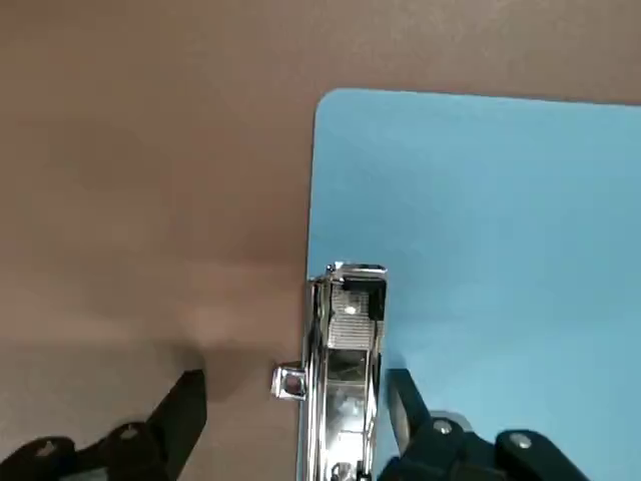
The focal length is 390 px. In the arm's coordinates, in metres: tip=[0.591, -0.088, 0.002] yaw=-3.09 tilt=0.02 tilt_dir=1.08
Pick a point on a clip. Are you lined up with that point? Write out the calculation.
Clip: pixel (346, 377)
Where the gripper would land: (300, 378)
Gap right in the picture: about 0.018 m
Gap up in the picture: about 0.005 m
Picture right, in the arm's axes = (cos(yaw), sin(yaw)) = (cos(-3.09), sin(-3.09)) = (-0.999, -0.052)
Picture up, in the arm's axes = (-sin(yaw), cos(yaw)) = (0.052, -0.999)
Move = gap right * picture right + gap up * picture up = 0.018 * (-0.999, -0.052) + 0.005 * (0.052, -0.999) = (-0.018, -0.006) m
Goal = tip + move = (0.591, -0.088) + (-0.018, -0.006) = (0.573, -0.094) m
Distance to move = sqrt((-0.018)^2 + (-0.006)^2) = 0.019 m
Lined up (within 0.02 m)? 0.019 < 0.02, so yes
